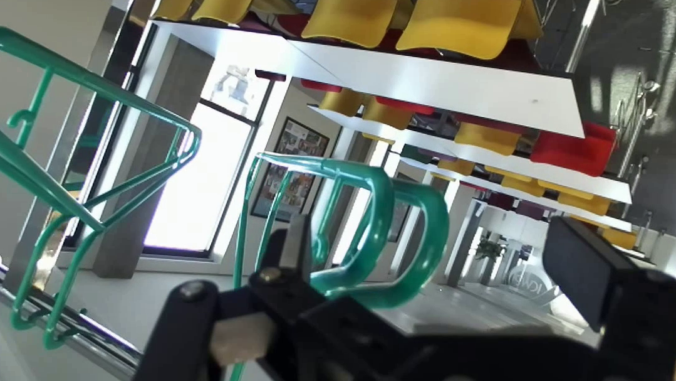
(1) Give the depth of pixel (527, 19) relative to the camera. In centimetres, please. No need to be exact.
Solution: approx. 175 cm
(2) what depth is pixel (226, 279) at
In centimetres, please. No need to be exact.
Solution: approx. 529 cm
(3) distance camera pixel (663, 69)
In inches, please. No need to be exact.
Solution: approx. 107 in
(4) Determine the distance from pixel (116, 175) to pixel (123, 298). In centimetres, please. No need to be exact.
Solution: approx. 105 cm
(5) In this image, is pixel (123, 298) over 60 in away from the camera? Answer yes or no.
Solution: yes
